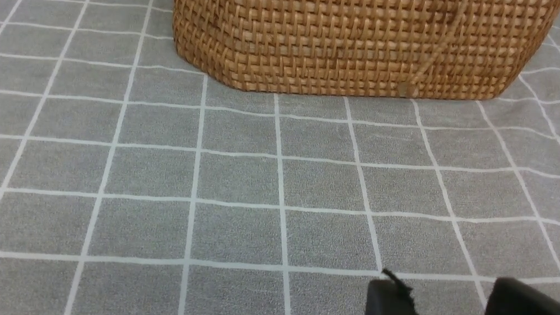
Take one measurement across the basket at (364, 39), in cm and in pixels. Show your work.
Actual span ≈ 24.2 cm
Edges: (174, 42), (542, 42)
Span in pixels = 542 - 174 = 368 px
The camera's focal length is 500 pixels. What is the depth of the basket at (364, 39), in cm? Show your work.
Distance = focal length · actual span / span in pixels = 500 · 24.2 / 368 = 32.9 cm
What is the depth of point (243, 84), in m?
0.32
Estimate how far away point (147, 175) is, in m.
0.26
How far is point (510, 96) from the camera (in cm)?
35.4
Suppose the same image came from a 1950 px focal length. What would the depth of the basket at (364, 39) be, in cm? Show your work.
Distance = focal length · actual span / span in pixels = 1950 · 24.2 / 368 = 128.2 cm
